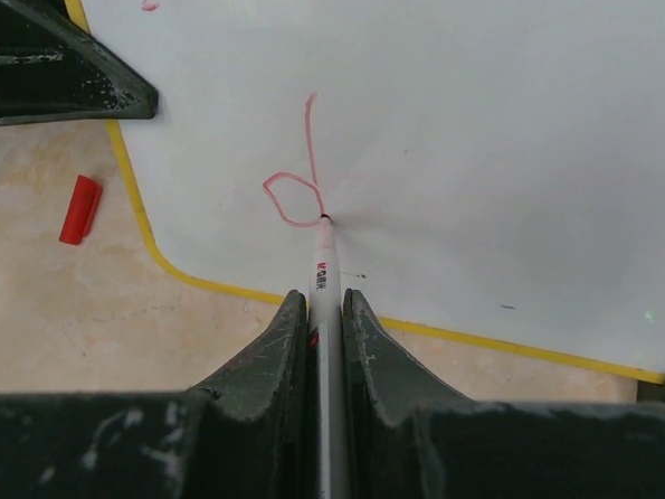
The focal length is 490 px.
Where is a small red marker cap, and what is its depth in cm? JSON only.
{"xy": [87, 190], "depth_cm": 29.0}
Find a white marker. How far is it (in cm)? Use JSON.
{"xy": [324, 320], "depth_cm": 12.7}
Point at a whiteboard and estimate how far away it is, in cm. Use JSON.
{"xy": [564, 107], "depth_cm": 15.3}
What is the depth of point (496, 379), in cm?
24.3
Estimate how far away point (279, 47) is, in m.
0.163
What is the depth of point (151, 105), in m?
0.185
